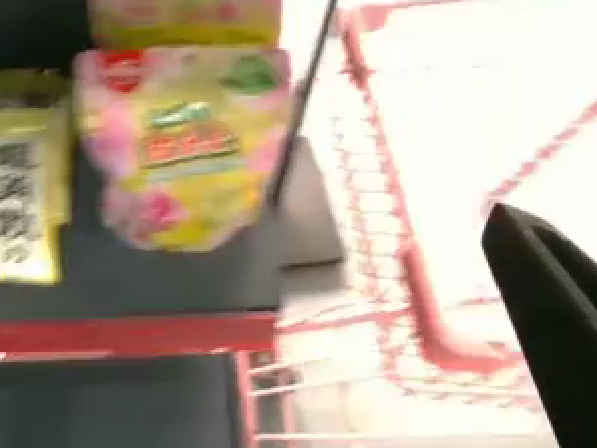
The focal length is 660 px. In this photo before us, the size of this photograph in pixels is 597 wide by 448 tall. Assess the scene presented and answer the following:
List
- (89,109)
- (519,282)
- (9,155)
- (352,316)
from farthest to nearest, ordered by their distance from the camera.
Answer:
(352,316), (9,155), (89,109), (519,282)

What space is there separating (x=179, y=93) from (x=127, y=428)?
562 millimetres

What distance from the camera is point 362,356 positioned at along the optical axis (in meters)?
1.105

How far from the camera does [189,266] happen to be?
61.1 centimetres

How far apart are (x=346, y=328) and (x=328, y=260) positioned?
143 millimetres

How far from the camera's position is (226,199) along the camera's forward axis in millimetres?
582

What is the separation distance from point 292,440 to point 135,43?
0.649m

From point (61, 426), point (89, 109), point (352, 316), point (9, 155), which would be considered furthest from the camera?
point (352, 316)

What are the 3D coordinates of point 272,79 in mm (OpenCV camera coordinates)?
(-22, -111, 523)

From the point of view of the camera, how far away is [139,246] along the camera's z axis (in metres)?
0.610

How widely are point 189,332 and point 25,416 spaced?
429 millimetres

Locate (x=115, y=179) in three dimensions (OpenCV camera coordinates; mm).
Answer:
(-154, -37, 548)

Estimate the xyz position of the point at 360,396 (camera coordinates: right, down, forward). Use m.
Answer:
(0.093, 0.273, 1.069)

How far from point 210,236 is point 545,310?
512 millimetres

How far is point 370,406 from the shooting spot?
1.064 m

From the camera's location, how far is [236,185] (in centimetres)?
57.4

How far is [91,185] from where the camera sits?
25.10 inches

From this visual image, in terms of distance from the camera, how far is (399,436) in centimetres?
105.6

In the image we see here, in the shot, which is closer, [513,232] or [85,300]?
[513,232]

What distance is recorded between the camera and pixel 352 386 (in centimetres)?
107.2

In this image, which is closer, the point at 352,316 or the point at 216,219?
the point at 216,219

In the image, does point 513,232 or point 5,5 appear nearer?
point 513,232

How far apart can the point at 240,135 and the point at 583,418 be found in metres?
0.454
